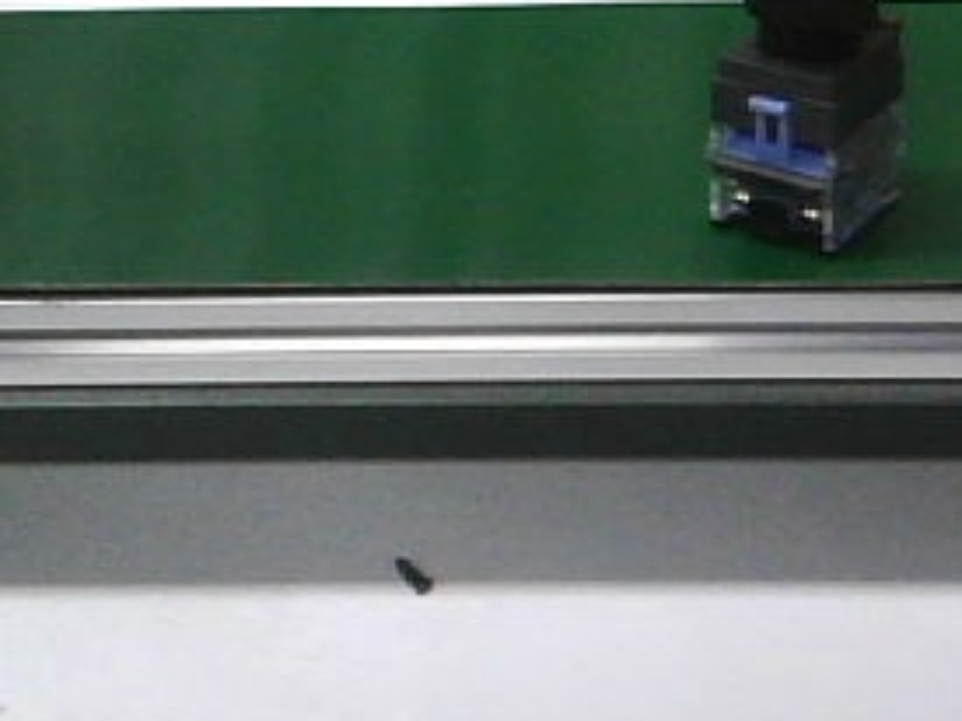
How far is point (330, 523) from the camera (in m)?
0.381
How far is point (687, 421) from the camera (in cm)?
41.2
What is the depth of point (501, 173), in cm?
38.3
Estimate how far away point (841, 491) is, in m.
0.385
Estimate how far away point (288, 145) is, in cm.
39.7
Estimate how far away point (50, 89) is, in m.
0.427
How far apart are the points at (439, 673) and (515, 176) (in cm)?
10.7
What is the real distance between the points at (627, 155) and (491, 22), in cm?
8.8
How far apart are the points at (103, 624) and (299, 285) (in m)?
0.082
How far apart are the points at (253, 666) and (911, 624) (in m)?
0.132
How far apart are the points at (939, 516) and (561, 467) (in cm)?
8.6
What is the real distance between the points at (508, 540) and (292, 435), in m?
0.067
